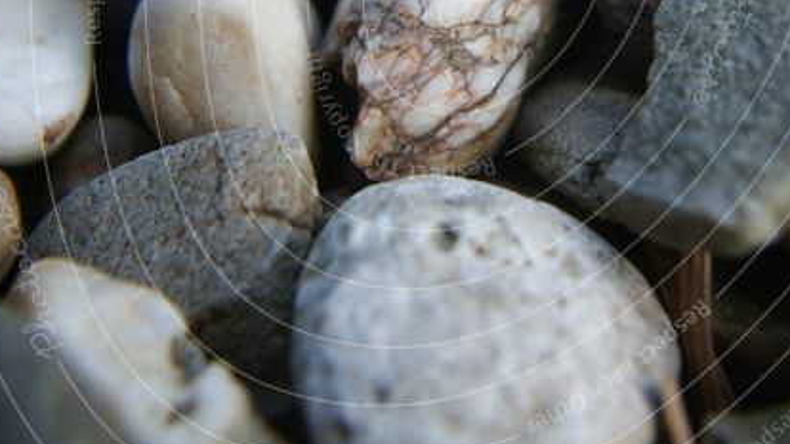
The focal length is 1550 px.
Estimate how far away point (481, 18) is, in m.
0.104
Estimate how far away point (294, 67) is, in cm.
10.8
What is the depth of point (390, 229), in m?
0.095
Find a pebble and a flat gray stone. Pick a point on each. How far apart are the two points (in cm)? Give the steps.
Pebble: pixel (478, 351), depth ≈ 9.1 cm
Flat gray stone: pixel (754, 96), depth ≈ 9.5 cm
Gap across the image ≈ 2.2 cm
Depth gap = 9.5 - 9.1 = 0.4 cm
Total distance = √(gap across the image² + depth gap²) = √(2.2² + 0.4²) = 2.2 cm
